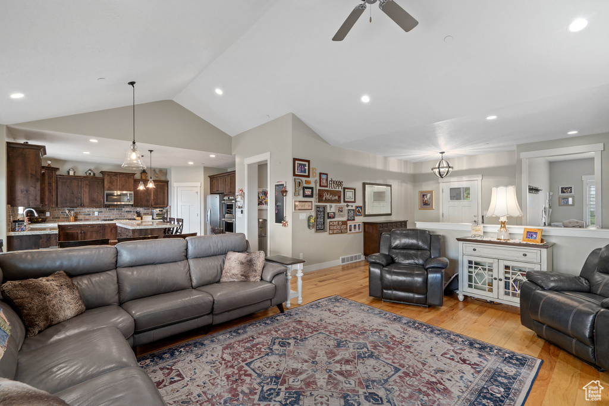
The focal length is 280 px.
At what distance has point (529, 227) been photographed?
3590mm

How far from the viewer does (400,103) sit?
4328 mm

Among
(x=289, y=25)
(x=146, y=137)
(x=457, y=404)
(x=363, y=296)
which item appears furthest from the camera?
(x=146, y=137)

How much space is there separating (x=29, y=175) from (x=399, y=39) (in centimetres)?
585

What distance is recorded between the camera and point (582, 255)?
330cm

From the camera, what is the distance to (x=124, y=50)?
320cm

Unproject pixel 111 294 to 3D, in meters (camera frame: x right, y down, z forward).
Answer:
(-1.80, 0.85, 2.64)

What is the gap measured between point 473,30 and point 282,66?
2.38 m

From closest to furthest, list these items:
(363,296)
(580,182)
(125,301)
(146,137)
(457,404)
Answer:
(457,404), (125,301), (363,296), (146,137), (580,182)

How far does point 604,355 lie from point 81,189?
1034 centimetres

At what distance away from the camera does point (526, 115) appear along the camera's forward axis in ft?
13.9

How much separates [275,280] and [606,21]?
4.08 metres

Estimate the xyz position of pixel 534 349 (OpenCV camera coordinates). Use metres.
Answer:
(2.07, 1.31, 2.54)

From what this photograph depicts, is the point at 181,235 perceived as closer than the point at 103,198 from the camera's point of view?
Yes

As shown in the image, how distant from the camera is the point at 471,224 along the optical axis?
4102 mm

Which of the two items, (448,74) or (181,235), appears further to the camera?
(181,235)

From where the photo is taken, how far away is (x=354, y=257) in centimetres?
643

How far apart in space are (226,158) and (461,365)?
6.71m

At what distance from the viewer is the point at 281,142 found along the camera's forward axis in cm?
541

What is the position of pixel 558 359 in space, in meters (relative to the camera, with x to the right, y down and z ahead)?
(2.12, 1.31, 2.36)

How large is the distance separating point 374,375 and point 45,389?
2000 millimetres

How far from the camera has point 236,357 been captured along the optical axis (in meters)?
2.41

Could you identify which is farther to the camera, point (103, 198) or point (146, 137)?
point (103, 198)
